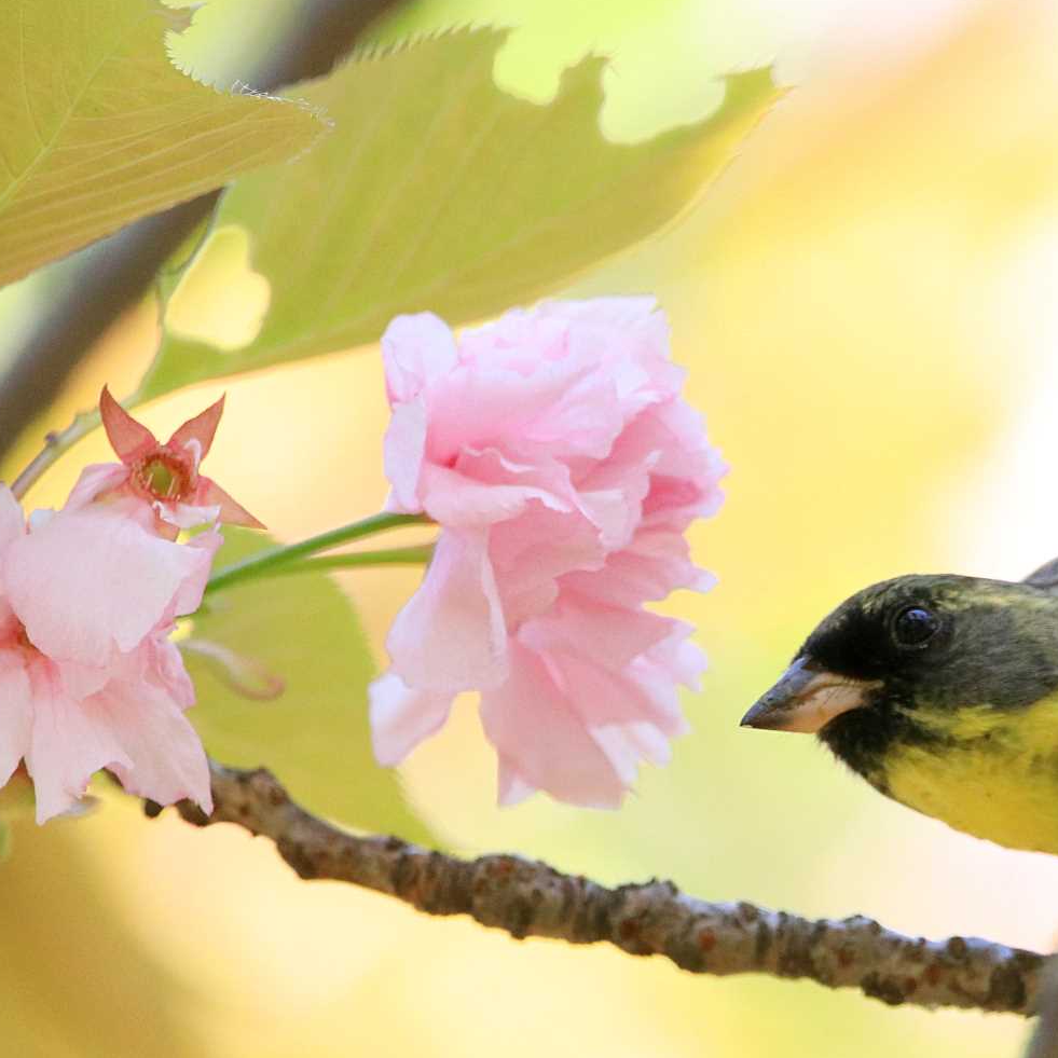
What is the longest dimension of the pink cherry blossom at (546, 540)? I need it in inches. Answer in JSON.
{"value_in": 2.0}
